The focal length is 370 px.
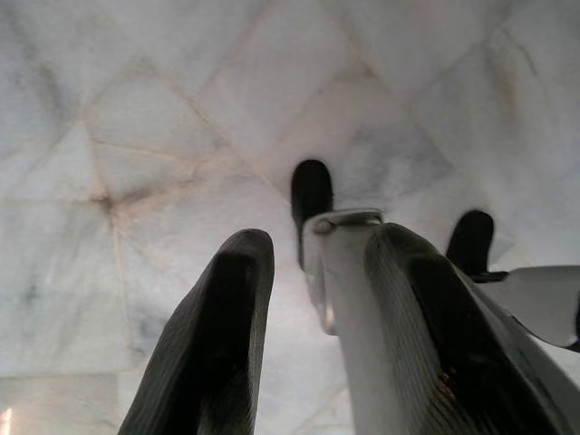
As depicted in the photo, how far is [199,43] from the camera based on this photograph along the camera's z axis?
611mm

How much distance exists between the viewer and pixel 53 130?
619 millimetres

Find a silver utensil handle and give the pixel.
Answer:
[349,273]

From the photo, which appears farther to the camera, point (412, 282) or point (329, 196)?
point (329, 196)

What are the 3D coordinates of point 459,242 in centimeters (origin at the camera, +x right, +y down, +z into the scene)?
(29.0, 4.7, 64.6)

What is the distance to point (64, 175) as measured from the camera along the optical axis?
62.9 cm

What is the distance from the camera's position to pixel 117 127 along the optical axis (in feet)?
2.024

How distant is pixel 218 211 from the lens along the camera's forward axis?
637 millimetres

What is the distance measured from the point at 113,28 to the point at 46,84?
0.148 metres

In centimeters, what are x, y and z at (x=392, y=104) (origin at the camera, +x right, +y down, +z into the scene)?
(17.0, -19.0, 63.3)

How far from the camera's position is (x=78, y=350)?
0.670 meters

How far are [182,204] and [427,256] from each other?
60.1cm

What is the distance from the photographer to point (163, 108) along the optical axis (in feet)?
2.014

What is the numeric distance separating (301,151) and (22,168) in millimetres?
478

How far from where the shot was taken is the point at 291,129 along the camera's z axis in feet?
2.118

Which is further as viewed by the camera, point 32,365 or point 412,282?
point 32,365

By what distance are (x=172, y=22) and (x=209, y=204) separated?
30.5 centimetres
